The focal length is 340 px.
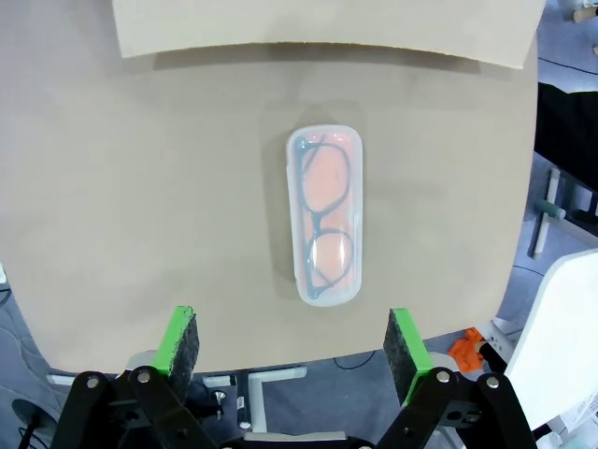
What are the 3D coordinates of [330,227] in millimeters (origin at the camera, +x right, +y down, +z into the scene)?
(28, -2, 309)

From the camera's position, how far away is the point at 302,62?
250 mm

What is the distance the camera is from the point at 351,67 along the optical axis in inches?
10.13

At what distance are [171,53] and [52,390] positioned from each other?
6.538ft

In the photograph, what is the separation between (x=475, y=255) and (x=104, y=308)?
1.341 ft

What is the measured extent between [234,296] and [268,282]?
35mm

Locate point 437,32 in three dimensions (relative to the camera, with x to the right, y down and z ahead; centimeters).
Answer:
(10.5, -15.1, 21.2)

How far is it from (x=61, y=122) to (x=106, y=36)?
82 millimetres

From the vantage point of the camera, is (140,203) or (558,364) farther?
(558,364)

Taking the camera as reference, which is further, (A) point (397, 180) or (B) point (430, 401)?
(A) point (397, 180)

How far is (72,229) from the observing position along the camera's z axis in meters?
0.27

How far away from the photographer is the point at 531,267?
156.2 cm

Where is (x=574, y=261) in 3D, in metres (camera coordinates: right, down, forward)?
(0.452, 0.051, 0.423)

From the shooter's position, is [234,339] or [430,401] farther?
[234,339]

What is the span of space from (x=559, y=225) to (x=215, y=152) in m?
1.70

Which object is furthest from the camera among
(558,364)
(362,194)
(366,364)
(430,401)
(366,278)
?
(366,364)

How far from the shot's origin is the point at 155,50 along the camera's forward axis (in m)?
0.19

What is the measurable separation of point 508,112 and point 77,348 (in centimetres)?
54.3

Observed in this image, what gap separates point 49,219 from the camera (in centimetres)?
25.6

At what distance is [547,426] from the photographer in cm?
91.7

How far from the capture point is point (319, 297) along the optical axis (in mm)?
330

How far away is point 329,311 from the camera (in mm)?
344

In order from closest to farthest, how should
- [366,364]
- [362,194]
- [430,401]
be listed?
[430,401] < [362,194] < [366,364]
